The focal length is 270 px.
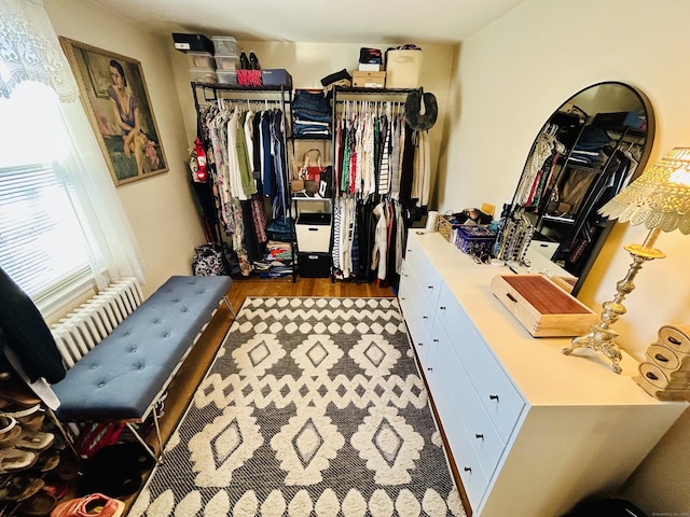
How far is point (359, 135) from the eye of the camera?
7.67 ft

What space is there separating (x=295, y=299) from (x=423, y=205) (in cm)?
152

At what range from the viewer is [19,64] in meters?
1.12

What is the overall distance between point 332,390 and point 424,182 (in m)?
1.90

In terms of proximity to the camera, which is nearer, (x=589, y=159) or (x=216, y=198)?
(x=589, y=159)

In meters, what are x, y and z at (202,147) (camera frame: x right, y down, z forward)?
(-1.28, -1.00, 2.43)

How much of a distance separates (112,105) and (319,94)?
1.47 metres

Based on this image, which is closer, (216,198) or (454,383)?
(454,383)

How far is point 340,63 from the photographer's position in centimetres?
249

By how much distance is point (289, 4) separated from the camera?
163 cm

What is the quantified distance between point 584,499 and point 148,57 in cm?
373

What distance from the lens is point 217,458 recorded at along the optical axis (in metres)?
1.36

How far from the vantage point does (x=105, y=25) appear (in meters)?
1.75

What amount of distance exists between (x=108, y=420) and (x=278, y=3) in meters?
2.38

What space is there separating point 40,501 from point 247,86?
2681 millimetres

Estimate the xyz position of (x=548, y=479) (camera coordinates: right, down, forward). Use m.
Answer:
(0.72, 0.79, 0.96)

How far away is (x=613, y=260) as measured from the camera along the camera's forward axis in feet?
3.57

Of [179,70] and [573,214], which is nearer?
[573,214]

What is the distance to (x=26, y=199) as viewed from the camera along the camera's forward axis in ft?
4.28

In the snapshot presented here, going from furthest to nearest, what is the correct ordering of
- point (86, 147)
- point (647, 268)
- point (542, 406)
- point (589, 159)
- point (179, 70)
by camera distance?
1. point (179, 70)
2. point (86, 147)
3. point (589, 159)
4. point (647, 268)
5. point (542, 406)

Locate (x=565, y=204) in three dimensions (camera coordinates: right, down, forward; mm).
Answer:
(1041, -257, 1278)

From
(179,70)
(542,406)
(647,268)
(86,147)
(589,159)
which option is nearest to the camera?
(542,406)

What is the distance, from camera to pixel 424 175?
8.06ft
